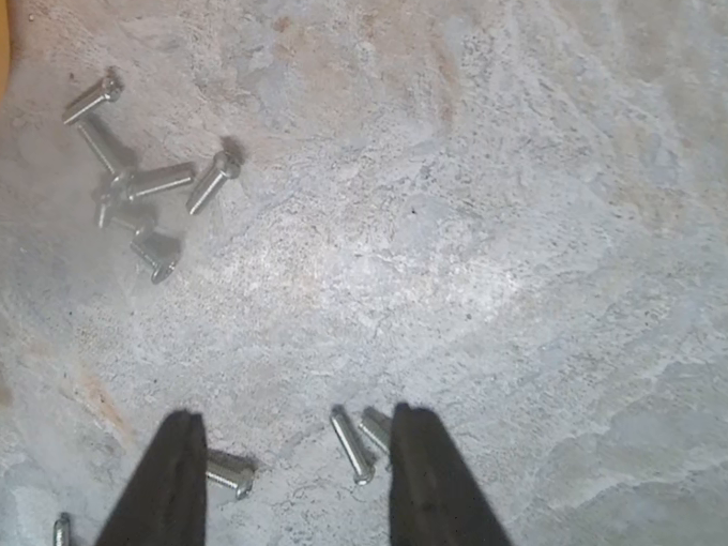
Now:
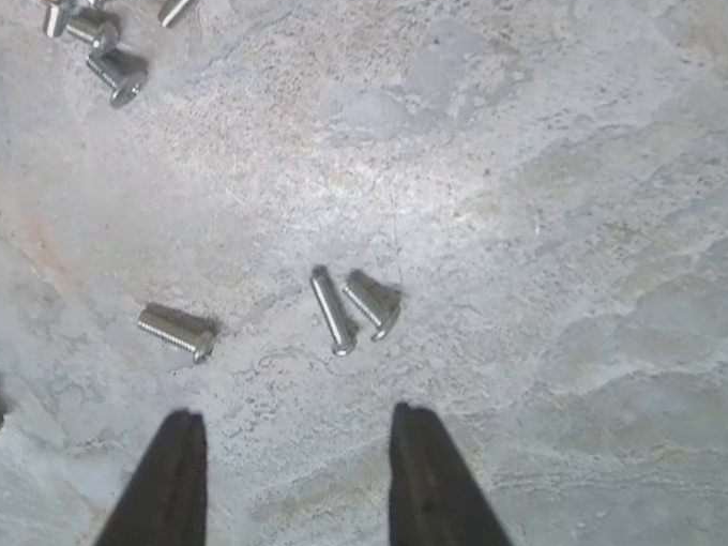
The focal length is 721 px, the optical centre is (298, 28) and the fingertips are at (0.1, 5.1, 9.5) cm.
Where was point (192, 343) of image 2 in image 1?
[233, 480]
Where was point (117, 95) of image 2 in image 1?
[157, 272]
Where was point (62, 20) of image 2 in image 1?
[109, 214]
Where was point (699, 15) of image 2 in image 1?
[623, 178]
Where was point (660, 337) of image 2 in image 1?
[635, 452]
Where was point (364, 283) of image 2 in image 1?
[376, 419]
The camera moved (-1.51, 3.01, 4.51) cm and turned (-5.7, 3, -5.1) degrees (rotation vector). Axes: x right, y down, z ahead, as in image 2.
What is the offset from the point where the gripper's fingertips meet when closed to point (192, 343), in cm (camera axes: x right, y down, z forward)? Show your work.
Same point in image 1: (233, 480)
Lens distortion: small, but non-square pixels can throw off triangulation
Estimated depth ≈ 21.5 cm
Right of the camera ≈ -3.2 cm
Down from the camera ≈ 8.7 cm
Offset = (right, down, depth) - fingertips = (-3.2, 8.7, 21.5) - (0.1, 5.1, 9.5) = (-3.3, 3.6, 12.0) cm
Is that point where the fingertips would close? no
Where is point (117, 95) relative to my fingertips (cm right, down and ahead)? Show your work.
Same point in image 1: (157, 272)
Lens distortion: small, but non-square pixels can throw off triangulation
Estimated depth ≈ 19.7 cm
Right of the camera = (x - centre x) × depth / focal length = (117 - 298) × 19.7 / 721 = -4.9 cm
Down from the camera = (y - centre y) × depth / focal length = (95 - 28) × 19.7 / 721 = 1.8 cm
Offset = (right, down, depth) - fingertips = (-4.9, 1.8, 19.7) - (0.1, 5.1, 9.5) = (-5.0, -3.3, 10.2) cm
Is that point where the fingertips would close? no
